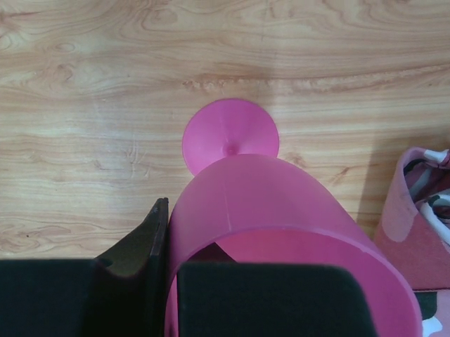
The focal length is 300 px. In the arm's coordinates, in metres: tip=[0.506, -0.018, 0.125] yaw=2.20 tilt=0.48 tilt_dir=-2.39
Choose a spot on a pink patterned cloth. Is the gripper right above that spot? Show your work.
Pink patterned cloth: pixel (431, 239)
Where the gripper would land: (187, 146)
Gap right in the image ≈ 0.152 m
Gap up in the image ≈ -0.035 m
Image right, in the arm's axes = (cos(yaw), sin(yaw)) = (cos(2.20), sin(2.20)) = (-0.589, 0.808)
Image up, in the arm's axes = (-sin(yaw), cos(yaw)) = (-0.808, -0.589)
Move = gap right * image right + gap up * image up = 0.152 * (-0.589, 0.808) + (-0.035) * (-0.808, -0.589) = (-0.061, 0.143) m
Target = tip + move = (0.506, -0.018) + (-0.061, 0.143) = (0.445, 0.125) m
Distance to move = sqrt((-0.061)^2 + 0.143^2) = 0.155 m
Lined up (within 0.02 m)? 0.155 >= 0.02, so no
